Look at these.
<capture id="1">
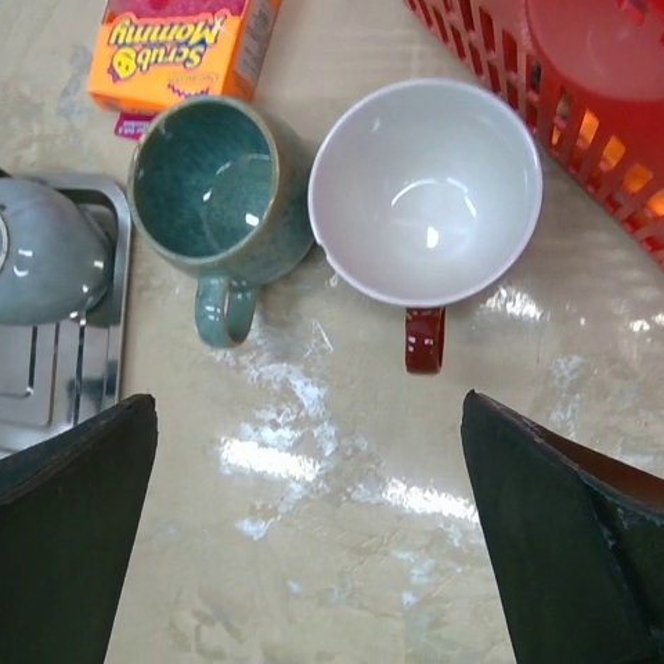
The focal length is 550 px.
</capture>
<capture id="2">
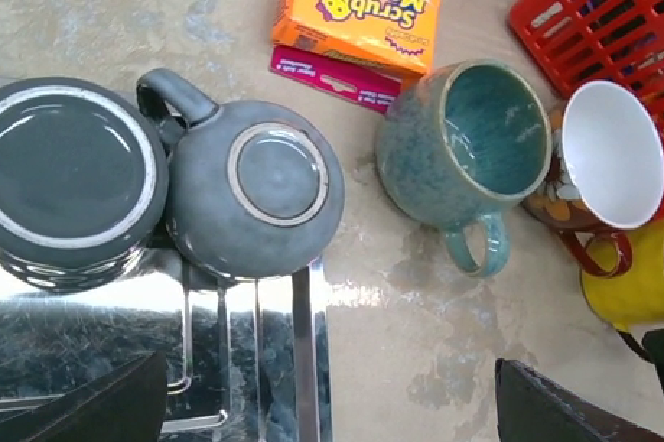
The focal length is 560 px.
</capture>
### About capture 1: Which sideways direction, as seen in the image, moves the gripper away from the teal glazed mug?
Right

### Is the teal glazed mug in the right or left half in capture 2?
Right

